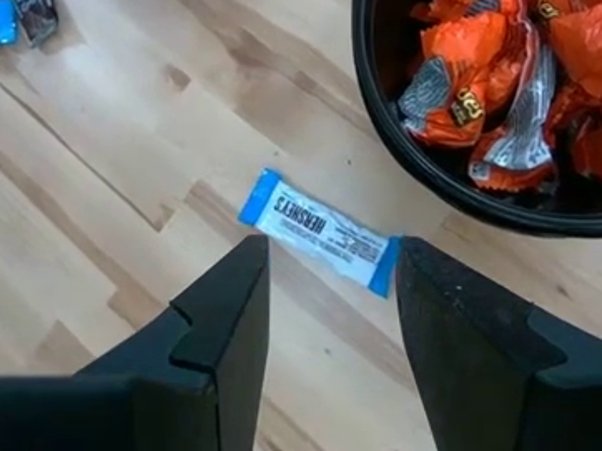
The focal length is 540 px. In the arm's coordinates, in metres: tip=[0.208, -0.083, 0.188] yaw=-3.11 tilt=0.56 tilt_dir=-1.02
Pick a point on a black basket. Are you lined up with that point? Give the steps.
Black basket: pixel (564, 45)
Spot straight below the gripper: (422, 251)
Gap right in the picture ≈ 0.064 m
Gap up in the picture ≈ 0.083 m
Picture right, in the arm's axes = (cos(yaw), sin(yaw)) = (cos(-3.11), sin(-3.11)) = (-1.000, -0.032)
Picture up, in the arm's axes = (-sin(yaw), cos(yaw)) = (0.032, -1.000)
Move = gap right × picture right + gap up × picture up = 0.064 × (-1.000, -0.032) + 0.083 × (0.032, -1.000) = (-0.061, -0.085) m
Target = tip + move = (0.208, -0.083) + (-0.061, -0.085) = (0.147, -0.168) m
Length of the move = √((-0.061)² + (-0.085)²) = 0.105 m
Lined up (within 0.02 m)? 0.105 ≥ 0.02, so no
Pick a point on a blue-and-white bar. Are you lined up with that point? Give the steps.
Blue-and-white bar: pixel (318, 232)
Spot straight below the gripper: (422, 251)
Gap right in the picture ≈ -0.054 m
Gap up in the picture ≈ 0.010 m
Picture right, in the arm's axes = (cos(yaw), sin(yaw)) = (cos(-3.11), sin(-3.11)) = (-1.000, -0.032)
Picture up, in the arm's axes = (-sin(yaw), cos(yaw)) = (0.032, -1.000)
Move = gap right × picture right + gap up × picture up = -0.054 × (-1.000, -0.032) + 0.010 × (0.032, -1.000) = (0.054, -0.008) m
Target = tip + move = (0.208, -0.083) + (0.054, -0.008) = (0.262, -0.091) m
Length of the move = √(0.054² + (-0.008)²) = 0.055 m
Lined up (within 0.02 m)? 0.055 ≥ 0.02, so no
